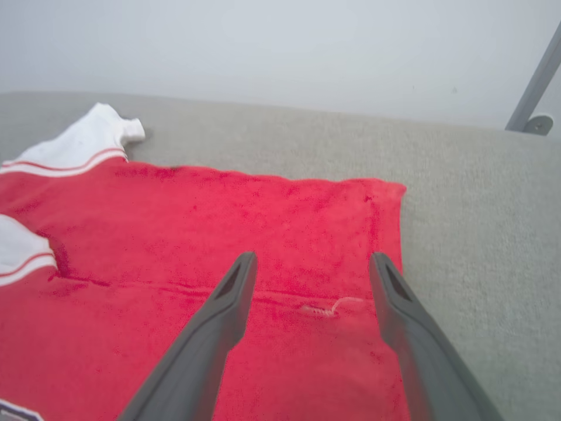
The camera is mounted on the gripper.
What's the camera's distance to the garment located at x=227, y=205?
It's 10.4 inches away.

Is the spot at pixel x=116, y=145 nearer the camera than the spot at pixel x=50, y=375, or is it the reverse?
It looks like the spot at pixel x=50, y=375 is nearer.

Which is closer to the camera if you compare the spot at pixel x=457, y=334 and the spot at pixel x=170, y=216?
Should be the spot at pixel x=457, y=334.

Depth of the spot at pixel x=204, y=320 from the viewer?
Around 3.0 inches.

So how far away from us is the spot at pixel x=445, y=117 in this picture?
I'd say 18.8 inches.

